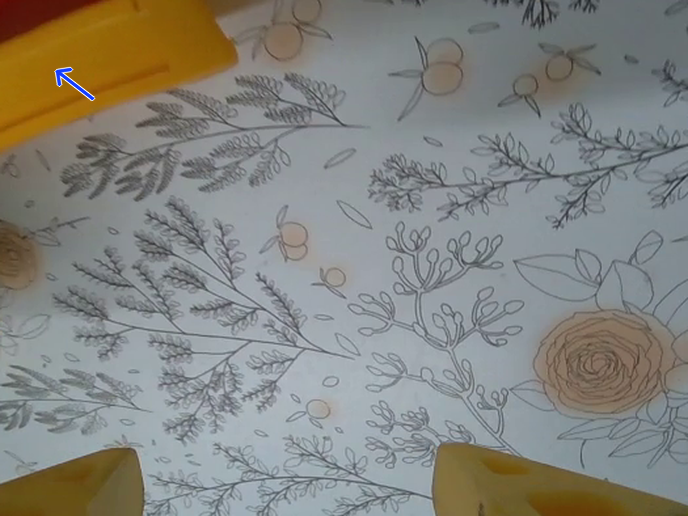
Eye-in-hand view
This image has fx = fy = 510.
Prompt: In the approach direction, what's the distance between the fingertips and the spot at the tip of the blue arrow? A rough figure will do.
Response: Around 7 centimeters to go.

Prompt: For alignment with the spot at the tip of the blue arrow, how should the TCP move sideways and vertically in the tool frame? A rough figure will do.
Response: You'd go 6 centimeters to the left and 6 centimeters up.

